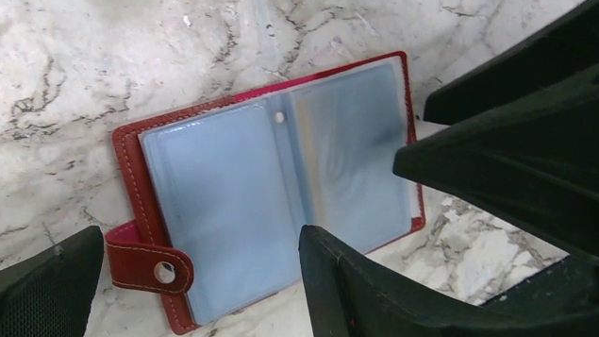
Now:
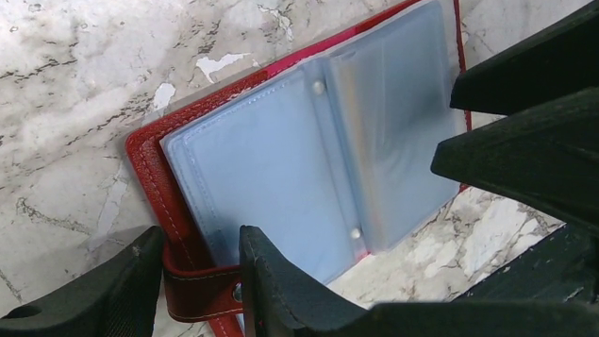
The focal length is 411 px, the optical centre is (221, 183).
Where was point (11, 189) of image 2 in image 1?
[77, 199]
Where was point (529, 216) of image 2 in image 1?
[521, 248]
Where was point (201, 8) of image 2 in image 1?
[219, 72]
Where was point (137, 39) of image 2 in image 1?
[172, 94]
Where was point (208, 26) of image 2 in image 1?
[225, 84]
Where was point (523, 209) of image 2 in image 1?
[513, 241]
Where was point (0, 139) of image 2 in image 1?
[72, 163]
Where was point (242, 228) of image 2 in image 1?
moved
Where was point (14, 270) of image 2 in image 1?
hidden
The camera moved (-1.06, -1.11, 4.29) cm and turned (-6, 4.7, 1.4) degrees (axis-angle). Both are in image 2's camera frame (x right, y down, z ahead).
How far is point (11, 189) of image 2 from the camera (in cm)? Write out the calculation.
In image 1: (77, 199)
Lens distortion: small
Without the rotation = (77, 199) rotated by (6, -4.7, -1.4) degrees = (38, 160)
Parallax in y = 160 - 189 = -29 px
Pixels from centre = 160 - 183 = -23 px
Depth = (focal length * move down - pixels from centre * move ahead) / parallax = (411 * (-1.11) - (-23) * 4.29) / (-29) = (-456.21 - (-98.67)) / (-29) = -357.54 / (-29) = 12.3 cm
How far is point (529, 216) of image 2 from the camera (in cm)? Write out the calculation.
In image 1: (521, 248)
Lens distortion: small
Without the rotation = (521, 248) rotated by (6, -4.7, -1.4) degrees = (470, 196)
Parallax in x = 470 - 529 = -59 px
Pixels from centre = 470 - 221 = 249 px
Depth = (focal length * move right - pixels from centre * move ahead) / parallax = (411 * (-1.06) - 249 * 4.29) / (-59) = (-435.66 - 1068.21) / (-59) = -1503.87 / (-59) = 25.5 cm
